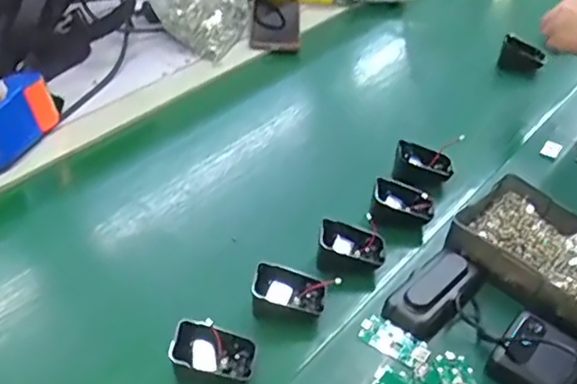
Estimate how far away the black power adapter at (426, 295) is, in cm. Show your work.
Opposite edges: (398, 326), (468, 260)
Real size ≈ 9.2 cm
Size in pixels = √((468 − 398)² + (326 − 260)²) = 96 px
Focal length ≈ 590 px
Distance = focal length × real size / size in pixels = 590 × 9.2 / 96 = 56.5 cm
